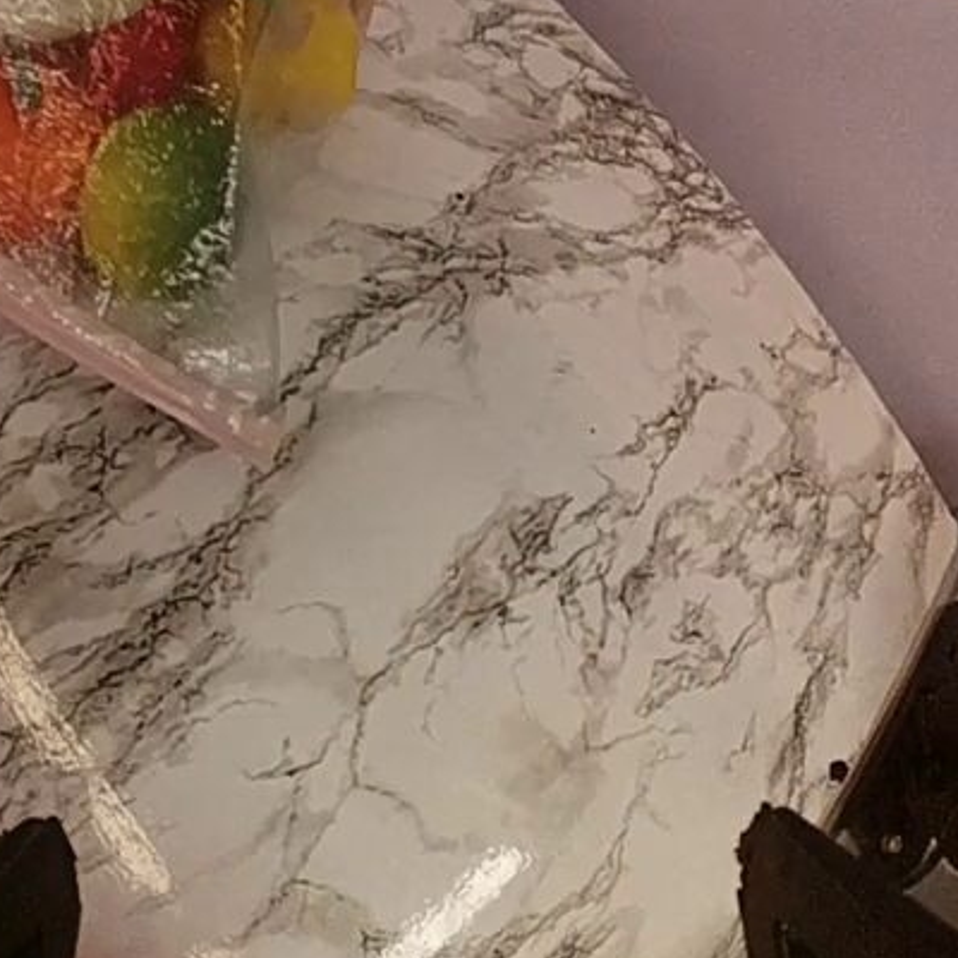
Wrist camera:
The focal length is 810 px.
### What is the projected distance from the fingertips to the bag at 58,68 along the approach direction? [millimeters] Just the number.
229

### Where is the bag at 58,68 left-right relative to the gripper fingers, and how far? [millimeters] Just the number. Count left as positive.
128

### In the image seen by the wrist camera, must the arm shift upward or downward to aim at the bag at 58,68?
up

